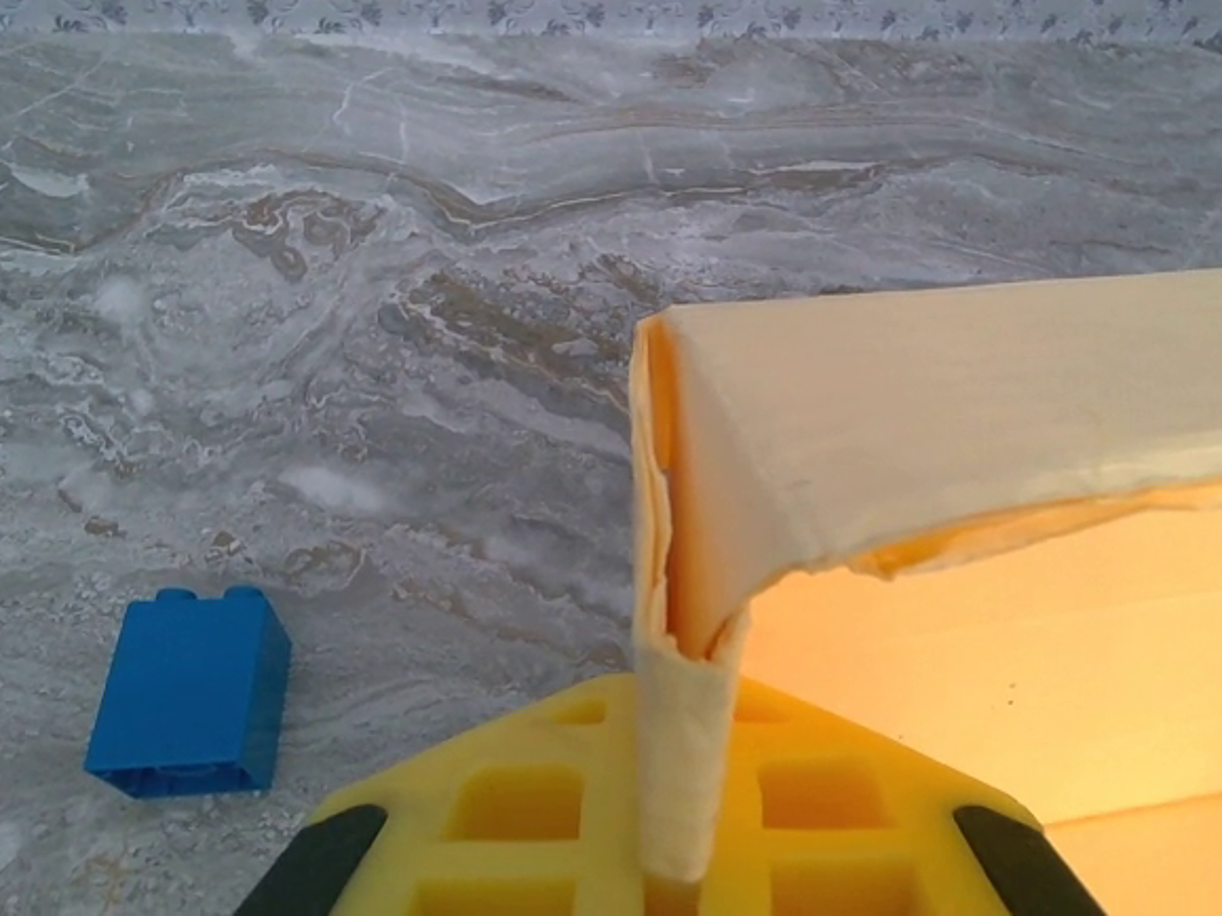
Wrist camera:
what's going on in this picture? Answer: a yellow gripper with dark tips is over a grey, veined surface, with a blue toy brick on the left and a pale, open container with a folded edge on the right.
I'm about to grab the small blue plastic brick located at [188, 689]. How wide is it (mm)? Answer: around 40 mm
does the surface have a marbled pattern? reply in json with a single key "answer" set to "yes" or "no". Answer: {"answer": "yes"}
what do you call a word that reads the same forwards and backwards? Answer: a palindrome
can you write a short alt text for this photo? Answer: a blue toy brick on a grey marbled surface beside a cream, folded-edged container, with a yellow gripper in front.
